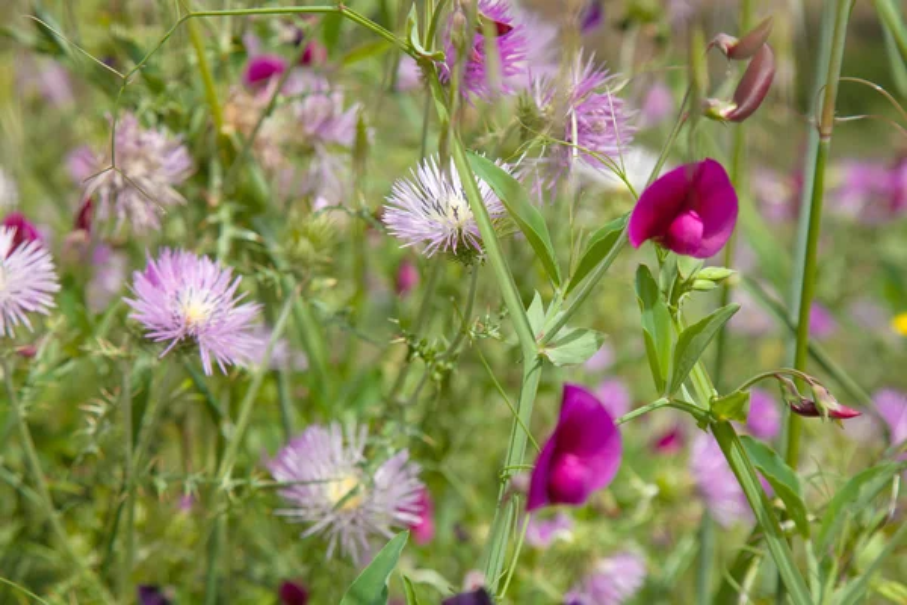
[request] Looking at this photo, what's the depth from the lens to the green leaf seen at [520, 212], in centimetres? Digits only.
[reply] 33.6
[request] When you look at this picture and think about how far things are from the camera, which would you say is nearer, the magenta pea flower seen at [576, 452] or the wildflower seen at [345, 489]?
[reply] magenta pea flower
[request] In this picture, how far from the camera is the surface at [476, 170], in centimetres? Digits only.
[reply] 33.9
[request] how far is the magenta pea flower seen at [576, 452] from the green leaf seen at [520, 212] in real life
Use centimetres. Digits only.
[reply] 5.9
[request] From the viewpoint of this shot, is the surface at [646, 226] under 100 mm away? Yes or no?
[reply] no
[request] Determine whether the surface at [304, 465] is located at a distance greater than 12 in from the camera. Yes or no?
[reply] yes
